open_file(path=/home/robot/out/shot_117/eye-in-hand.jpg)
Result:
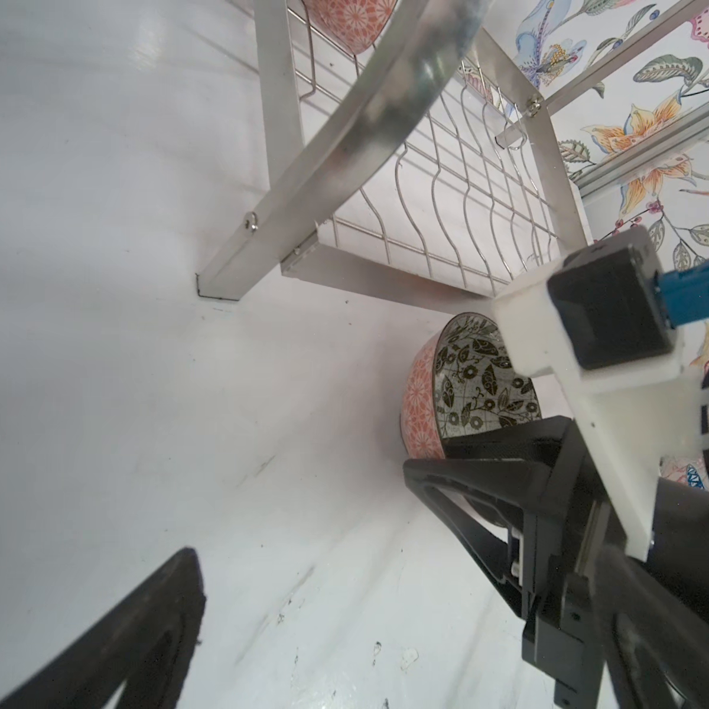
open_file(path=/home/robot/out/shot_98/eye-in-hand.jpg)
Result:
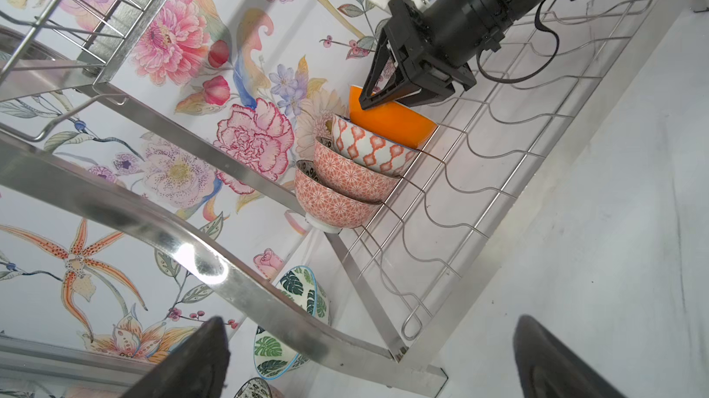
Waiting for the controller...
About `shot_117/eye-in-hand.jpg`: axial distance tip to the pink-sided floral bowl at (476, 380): 15 cm.
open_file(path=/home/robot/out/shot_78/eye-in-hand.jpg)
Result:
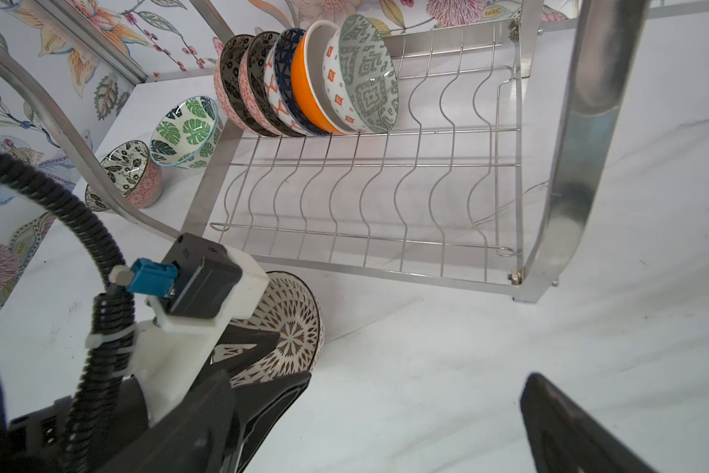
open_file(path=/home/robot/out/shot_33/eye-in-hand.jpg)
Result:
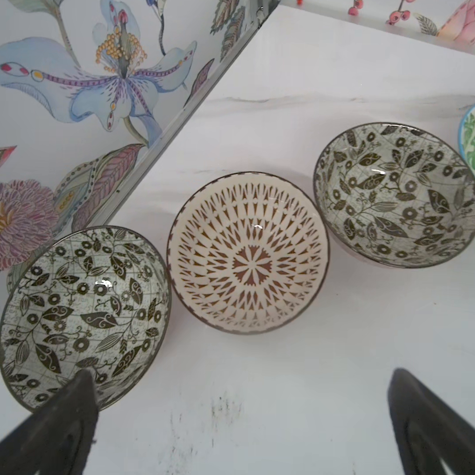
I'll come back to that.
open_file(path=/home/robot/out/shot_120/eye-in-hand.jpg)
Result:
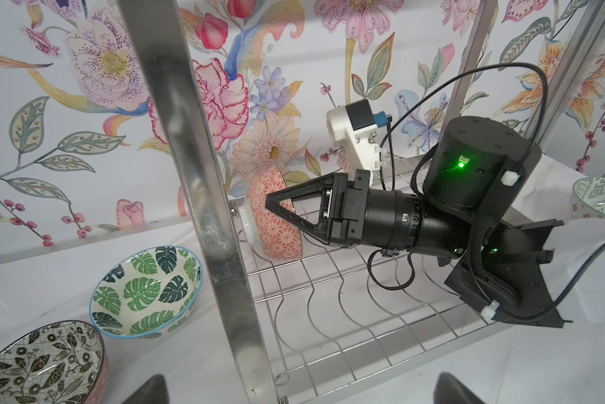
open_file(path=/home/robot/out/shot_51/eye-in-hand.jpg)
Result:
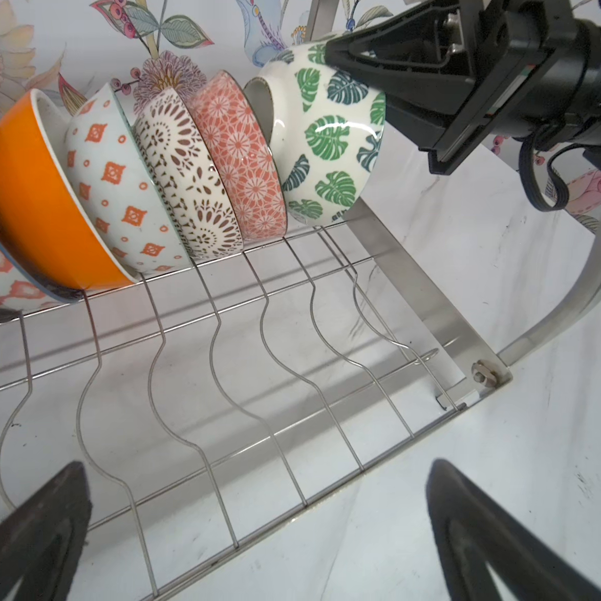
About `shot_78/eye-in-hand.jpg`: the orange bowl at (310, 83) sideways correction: Left by 7 cm.
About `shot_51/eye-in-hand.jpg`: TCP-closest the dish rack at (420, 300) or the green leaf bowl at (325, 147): The green leaf bowl.
